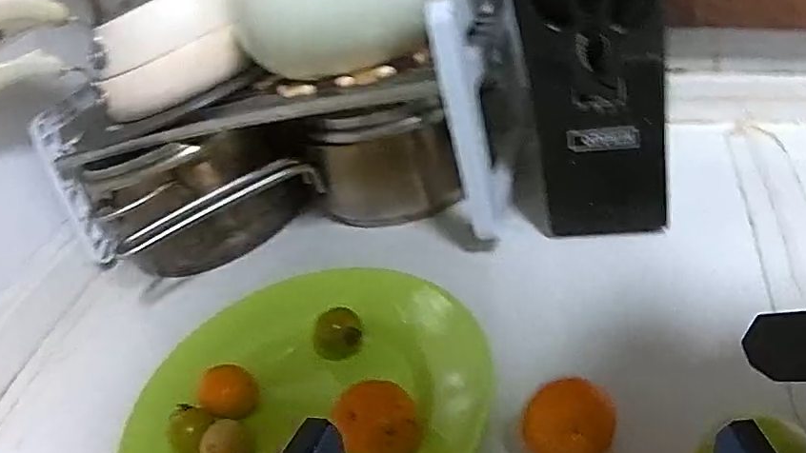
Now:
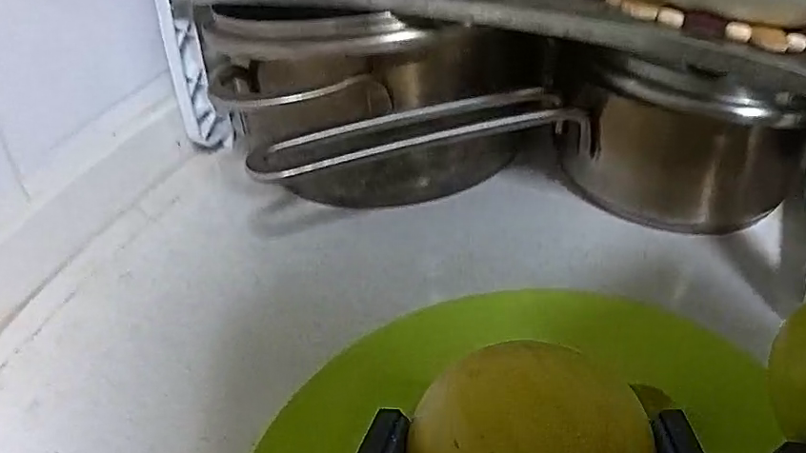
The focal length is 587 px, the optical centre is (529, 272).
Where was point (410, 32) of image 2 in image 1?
[192, 148]
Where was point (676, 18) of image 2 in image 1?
[312, 88]
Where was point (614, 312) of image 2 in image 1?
[335, 277]
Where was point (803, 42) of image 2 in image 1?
[391, 69]
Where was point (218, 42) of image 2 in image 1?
[91, 188]
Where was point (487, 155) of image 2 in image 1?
[271, 212]
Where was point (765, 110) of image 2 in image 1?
[416, 116]
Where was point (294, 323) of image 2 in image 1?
[167, 345]
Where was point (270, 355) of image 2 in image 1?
[154, 366]
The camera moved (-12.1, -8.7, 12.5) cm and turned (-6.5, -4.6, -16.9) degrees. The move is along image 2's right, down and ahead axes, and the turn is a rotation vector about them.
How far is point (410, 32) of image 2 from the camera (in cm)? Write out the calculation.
Same point in image 1: (192, 148)
Lens distortion: too large to triangulate
Depth ≈ 24.0 cm
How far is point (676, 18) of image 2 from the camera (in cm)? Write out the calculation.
Same point in image 1: (312, 88)
Lens distortion: too large to triangulate
Depth ≈ 20.3 cm
